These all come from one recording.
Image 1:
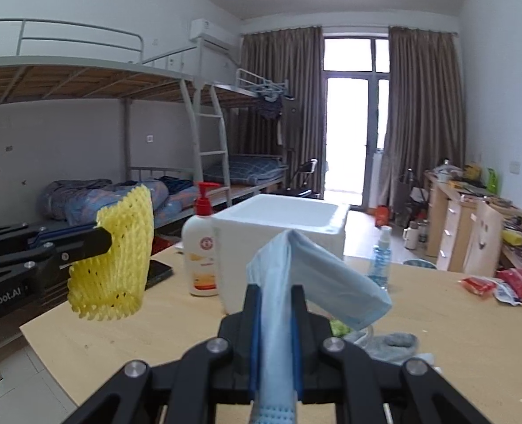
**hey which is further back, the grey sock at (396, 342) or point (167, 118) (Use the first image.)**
point (167, 118)

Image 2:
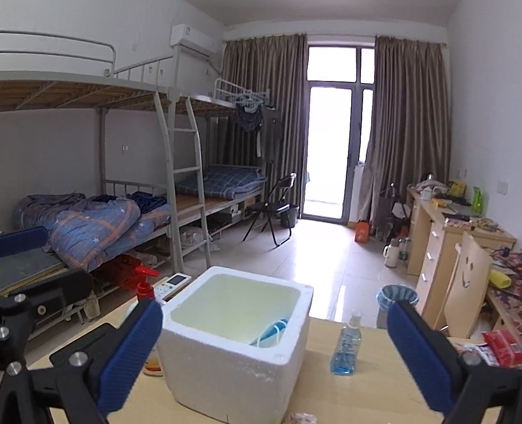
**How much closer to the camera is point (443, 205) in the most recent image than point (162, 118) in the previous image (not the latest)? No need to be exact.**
1.0 m

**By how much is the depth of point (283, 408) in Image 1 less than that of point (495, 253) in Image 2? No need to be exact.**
0.8 m

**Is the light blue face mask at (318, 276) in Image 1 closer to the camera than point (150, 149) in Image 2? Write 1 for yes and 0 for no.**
1

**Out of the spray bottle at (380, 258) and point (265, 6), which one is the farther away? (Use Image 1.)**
point (265, 6)

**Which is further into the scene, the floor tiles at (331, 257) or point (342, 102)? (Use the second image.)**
point (342, 102)

